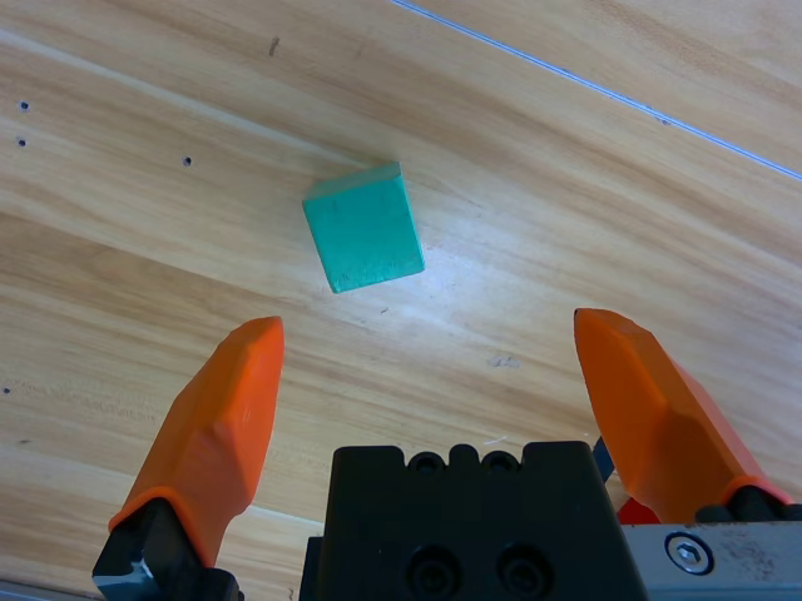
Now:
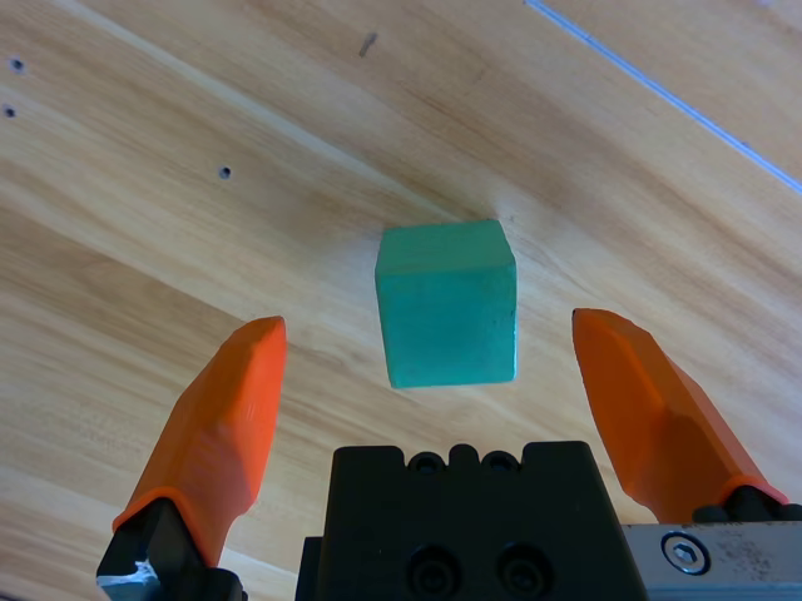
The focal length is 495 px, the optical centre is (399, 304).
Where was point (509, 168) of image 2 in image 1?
[397, 119]
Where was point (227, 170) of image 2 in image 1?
[188, 159]
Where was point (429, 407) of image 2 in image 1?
[383, 332]
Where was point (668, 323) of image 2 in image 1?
[554, 223]
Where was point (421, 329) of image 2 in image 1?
[344, 239]
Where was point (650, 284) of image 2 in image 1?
[530, 193]
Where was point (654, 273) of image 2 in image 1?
[530, 183]
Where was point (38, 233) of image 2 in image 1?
[51, 236]
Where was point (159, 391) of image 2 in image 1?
[162, 357]
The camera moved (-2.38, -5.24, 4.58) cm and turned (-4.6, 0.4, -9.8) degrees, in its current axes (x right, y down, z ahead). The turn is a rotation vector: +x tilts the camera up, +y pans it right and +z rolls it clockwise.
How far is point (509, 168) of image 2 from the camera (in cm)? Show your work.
Same point in image 1: (397, 119)
Lens distortion: small
With the camera's turn undone = (397, 119) rotated by (4.6, -0.4, 9.8) degrees = (429, 75)
Shift in y = 75 − 168 = -93 px
Pixels from centre = 75 − 304 = -229 px
Depth = (focal length × move down − pixels from centre × move ahead) ÷ shift = (495 × (-5.24) − (-229) × 4.58) ÷ (-93) = (-2593.8 − (-1048.82)) ÷ (-93) = -1544.98 ÷ (-93) = 16.6 cm
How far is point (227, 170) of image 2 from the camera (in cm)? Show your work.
Same point in image 1: (188, 159)
Lens distortion: small
With the camera's turn undone = (188, 159) rotated by (4.6, -0.4, 9.8) degrees = (210, 79)
Shift in y = 79 − 170 = -91 px
Pixels from centre = 79 − 304 = -225 px
Depth = (focal length × move down − pixels from centre × move ahead) ÷ shift = (495 × (-5.24) − (-225) × 4.58) ÷ (-91) = (-2593.8 − (-1030.5)) ÷ (-91) = -1563.3 ÷ (-91) = 17.2 cm
